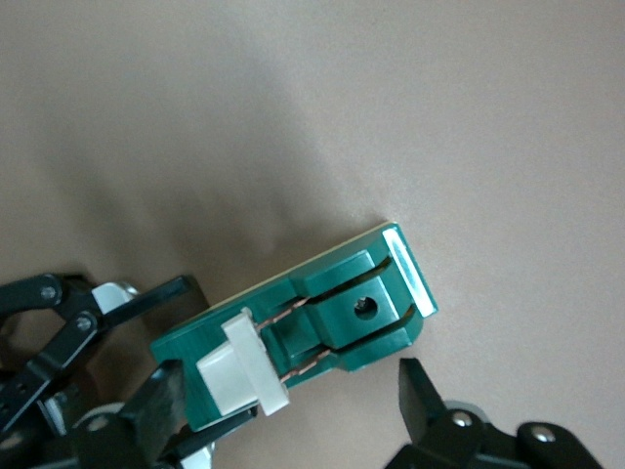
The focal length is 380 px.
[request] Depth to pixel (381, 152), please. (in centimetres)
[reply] Approximately 18.5 cm.
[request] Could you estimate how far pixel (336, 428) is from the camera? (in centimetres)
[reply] Approximately 19.2 cm.
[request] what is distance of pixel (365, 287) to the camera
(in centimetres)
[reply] Approximately 14.1 cm.
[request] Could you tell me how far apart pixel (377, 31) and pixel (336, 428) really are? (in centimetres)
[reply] Approximately 19.9 cm.
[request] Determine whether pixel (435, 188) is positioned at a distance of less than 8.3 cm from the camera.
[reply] No.
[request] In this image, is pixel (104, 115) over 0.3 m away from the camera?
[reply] No.
